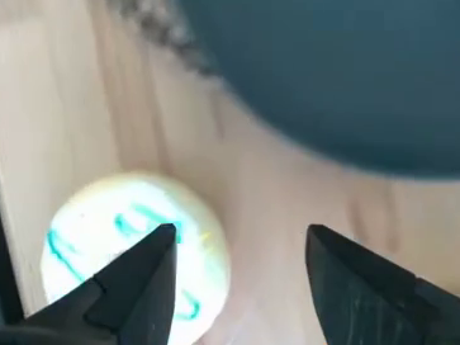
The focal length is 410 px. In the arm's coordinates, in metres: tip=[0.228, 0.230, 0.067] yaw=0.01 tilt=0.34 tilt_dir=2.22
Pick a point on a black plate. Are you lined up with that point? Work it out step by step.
Black plate: pixel (432, 75)
Where the gripper would land: (271, 205)
Gap right in the image ~ 0.061 m
Gap up in the image ~ 0.053 m
Image right, in the arm's axes = (cos(yaw), sin(yaw)) = (cos(0.01), sin(0.01)) = (1.000, 0.010)
Image up, in the arm's axes = (-sin(yaw), cos(yaw)) = (-0.010, 1.000)
Move = gap right * image right + gap up * image up = 0.061 * (1.000, 0.010) + 0.053 * (-0.010, 1.000) = (0.060, 0.054) m
New position = tip + move = (0.228, 0.230) + (0.060, 0.054) = (0.288, 0.284) m
Distance to move = sqrt(0.060**2 + 0.054**2) = 0.081 m
Lined up (within 0.02 m)? 0.081 >= 0.02, so no
